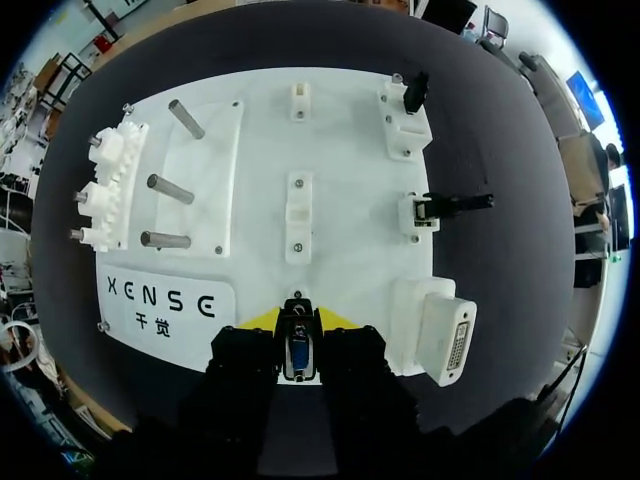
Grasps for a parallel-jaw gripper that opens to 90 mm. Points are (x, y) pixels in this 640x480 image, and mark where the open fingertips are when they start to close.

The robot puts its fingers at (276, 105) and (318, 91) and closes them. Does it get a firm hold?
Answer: Yes

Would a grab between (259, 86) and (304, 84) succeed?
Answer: No

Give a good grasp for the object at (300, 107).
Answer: [[276, 101], [324, 101]]

